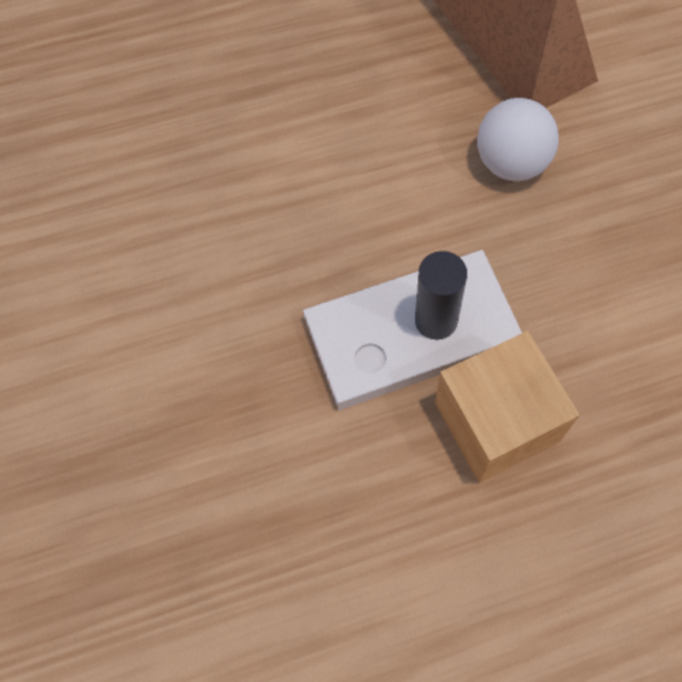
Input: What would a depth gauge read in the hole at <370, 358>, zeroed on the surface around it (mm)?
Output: 4 millimeters
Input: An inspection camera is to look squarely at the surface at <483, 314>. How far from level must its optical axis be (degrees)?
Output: 90 deg
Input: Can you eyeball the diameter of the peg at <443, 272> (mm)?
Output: 22 millimeters
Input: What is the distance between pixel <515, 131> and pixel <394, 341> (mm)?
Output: 124 millimeters
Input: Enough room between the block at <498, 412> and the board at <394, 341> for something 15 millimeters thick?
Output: No
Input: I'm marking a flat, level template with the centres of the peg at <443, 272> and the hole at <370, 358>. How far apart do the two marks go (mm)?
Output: 38 millimeters
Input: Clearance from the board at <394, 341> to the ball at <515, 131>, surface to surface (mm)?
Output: 43 millimeters
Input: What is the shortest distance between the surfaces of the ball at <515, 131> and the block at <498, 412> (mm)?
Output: 99 millimeters
